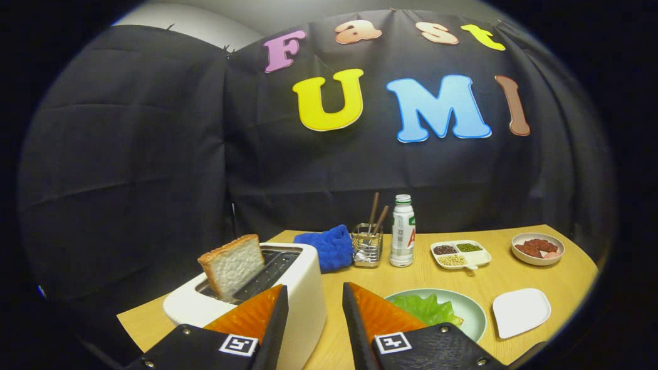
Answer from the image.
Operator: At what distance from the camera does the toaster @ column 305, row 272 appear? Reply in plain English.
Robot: Estimated at 209 millimeters.
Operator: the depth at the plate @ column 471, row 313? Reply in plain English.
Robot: Its depth is about 208 millimeters.
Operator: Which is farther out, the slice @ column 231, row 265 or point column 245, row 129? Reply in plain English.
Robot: It's point column 245, row 129.
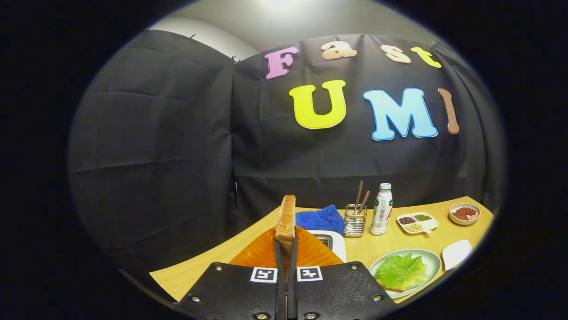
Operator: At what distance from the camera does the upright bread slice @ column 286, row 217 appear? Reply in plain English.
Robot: Estimated at 132 millimeters.
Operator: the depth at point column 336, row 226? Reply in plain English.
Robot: Its depth is about 412 millimeters.
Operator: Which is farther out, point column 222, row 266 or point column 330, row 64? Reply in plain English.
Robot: It's point column 330, row 64.
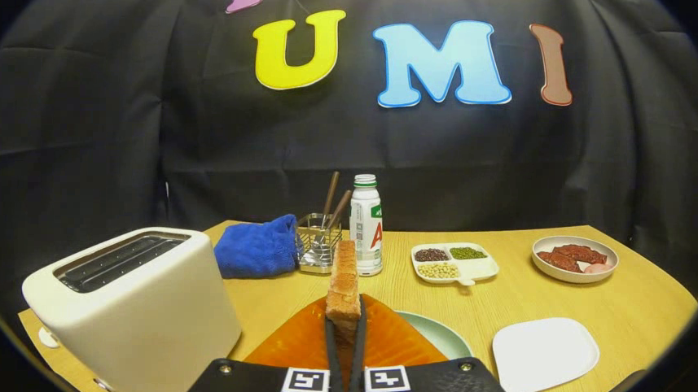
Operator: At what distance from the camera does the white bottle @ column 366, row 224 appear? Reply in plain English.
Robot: Estimated at 440 millimeters.
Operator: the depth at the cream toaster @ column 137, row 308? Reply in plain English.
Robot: Its depth is about 129 millimeters.
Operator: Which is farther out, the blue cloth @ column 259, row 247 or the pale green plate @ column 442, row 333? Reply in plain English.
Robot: It's the blue cloth.
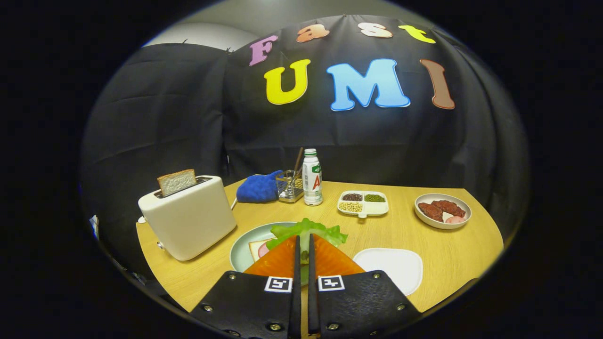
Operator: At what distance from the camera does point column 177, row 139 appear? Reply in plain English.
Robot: Estimated at 699 millimeters.
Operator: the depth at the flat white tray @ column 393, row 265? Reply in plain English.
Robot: Its depth is about 200 millimeters.
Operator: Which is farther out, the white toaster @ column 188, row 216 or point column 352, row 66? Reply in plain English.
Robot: It's point column 352, row 66.
